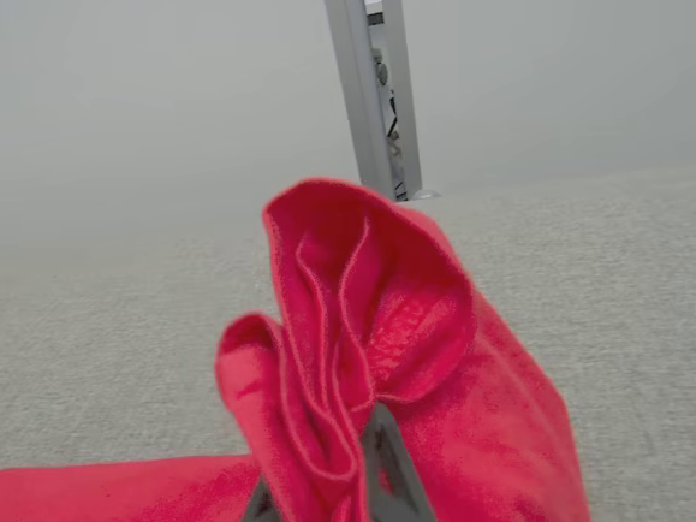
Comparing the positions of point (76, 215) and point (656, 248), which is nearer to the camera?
point (656, 248)

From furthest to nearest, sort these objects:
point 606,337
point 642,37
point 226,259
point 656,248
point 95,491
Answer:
point 642,37 → point 226,259 → point 656,248 → point 606,337 → point 95,491

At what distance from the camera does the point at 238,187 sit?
0.656 metres

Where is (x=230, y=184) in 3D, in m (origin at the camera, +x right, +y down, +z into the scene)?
(-0.130, -0.082, 0.655)

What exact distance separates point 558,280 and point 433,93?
380 millimetres

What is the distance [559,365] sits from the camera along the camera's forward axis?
21.3 centimetres

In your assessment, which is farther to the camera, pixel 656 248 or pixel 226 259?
pixel 226 259

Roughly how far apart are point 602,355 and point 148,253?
260 mm

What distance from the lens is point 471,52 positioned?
57.2cm

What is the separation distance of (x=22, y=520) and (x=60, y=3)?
54.4 centimetres

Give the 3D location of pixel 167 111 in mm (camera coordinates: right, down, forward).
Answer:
(-186, -152, 616)

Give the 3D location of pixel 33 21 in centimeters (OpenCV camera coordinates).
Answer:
(-30.3, -23.0, 57.6)

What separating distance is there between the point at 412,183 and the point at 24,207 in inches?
17.78

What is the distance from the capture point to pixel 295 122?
2.019ft

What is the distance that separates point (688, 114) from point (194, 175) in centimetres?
49.2

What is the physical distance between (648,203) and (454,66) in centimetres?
31.0

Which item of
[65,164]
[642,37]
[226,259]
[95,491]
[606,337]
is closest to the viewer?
[95,491]

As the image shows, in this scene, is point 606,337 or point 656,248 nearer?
point 606,337

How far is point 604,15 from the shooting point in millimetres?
542

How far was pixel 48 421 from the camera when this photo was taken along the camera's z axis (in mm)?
233

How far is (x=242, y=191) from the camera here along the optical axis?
0.659 metres

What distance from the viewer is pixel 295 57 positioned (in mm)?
582

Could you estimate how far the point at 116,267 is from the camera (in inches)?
13.68
